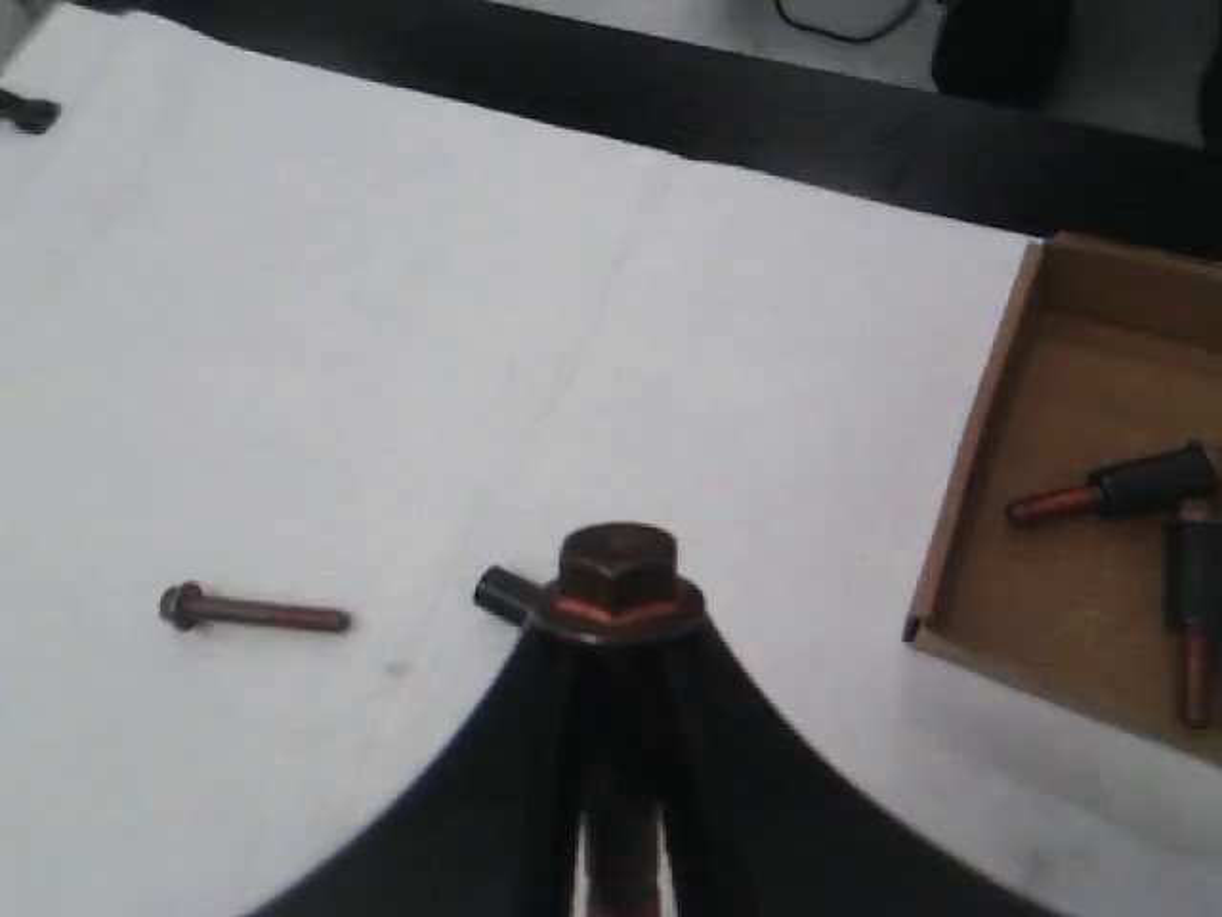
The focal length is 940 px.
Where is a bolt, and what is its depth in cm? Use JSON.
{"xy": [621, 564], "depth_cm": 10.9}
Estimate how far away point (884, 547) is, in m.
0.344
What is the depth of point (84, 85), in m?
0.542
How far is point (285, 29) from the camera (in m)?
0.532
